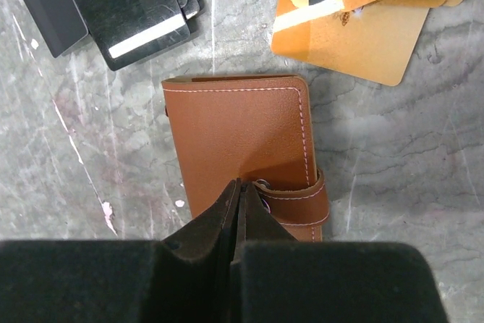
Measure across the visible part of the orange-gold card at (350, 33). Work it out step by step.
Physical span ≈ 5.3 cm
Opposite edges: (276, 17), (413, 48)
Span in pixels = √((413 - 276)² + (48 - 17)²) = 140 px
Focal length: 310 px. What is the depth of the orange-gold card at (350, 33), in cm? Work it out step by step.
Depth = focal length × physical span / span in pixels = 310 × 5.3 / 140 = 11.7 cm
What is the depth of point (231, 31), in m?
0.141
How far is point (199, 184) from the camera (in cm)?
16.8
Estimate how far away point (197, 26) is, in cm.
14.7
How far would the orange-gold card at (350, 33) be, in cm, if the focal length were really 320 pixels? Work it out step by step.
Depth = focal length × physical span / span in pixels = 320 × 5.3 / 140 = 12.1 cm
